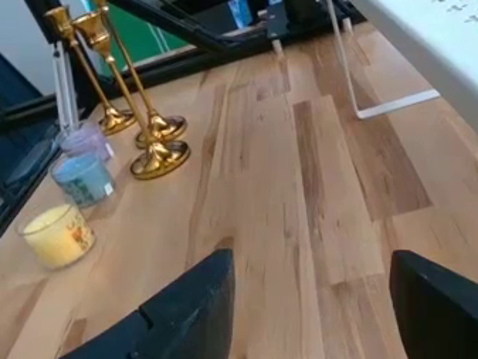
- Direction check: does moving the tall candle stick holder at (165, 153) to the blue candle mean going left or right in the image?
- left
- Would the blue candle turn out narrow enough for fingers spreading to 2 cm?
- no
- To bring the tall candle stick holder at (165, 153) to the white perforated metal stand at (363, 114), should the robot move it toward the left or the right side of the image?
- right
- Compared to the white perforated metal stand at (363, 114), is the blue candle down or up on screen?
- down
